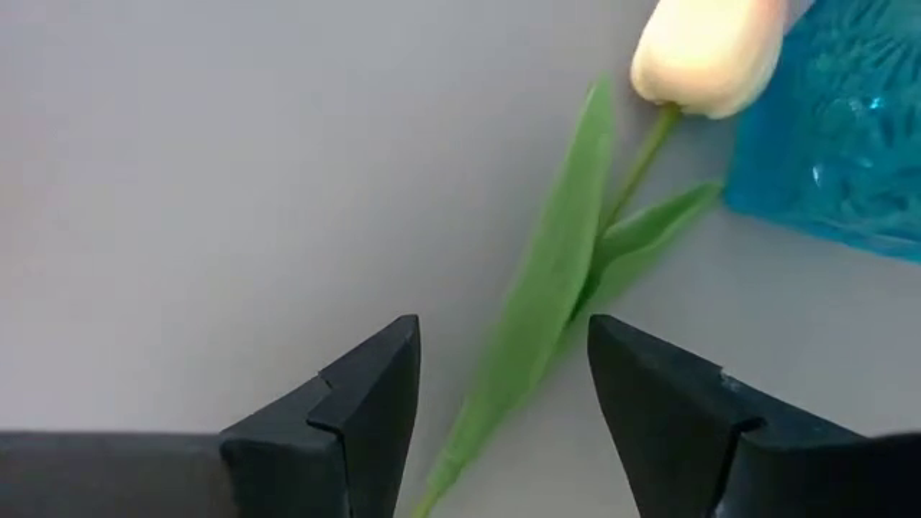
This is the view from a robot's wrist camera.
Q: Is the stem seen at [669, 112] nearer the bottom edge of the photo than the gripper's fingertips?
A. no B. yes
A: A
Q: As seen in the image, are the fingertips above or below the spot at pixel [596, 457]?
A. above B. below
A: A
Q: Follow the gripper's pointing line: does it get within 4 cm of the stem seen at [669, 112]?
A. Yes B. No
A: B
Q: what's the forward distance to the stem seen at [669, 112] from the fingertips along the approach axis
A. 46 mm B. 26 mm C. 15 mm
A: B
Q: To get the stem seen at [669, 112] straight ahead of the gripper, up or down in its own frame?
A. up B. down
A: A
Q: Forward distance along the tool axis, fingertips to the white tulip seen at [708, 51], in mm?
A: 10 mm
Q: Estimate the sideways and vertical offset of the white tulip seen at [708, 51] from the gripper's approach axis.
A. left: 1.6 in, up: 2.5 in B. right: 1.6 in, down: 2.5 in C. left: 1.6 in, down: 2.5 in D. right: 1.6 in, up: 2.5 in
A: D
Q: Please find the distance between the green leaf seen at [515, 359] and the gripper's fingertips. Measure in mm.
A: 7 mm
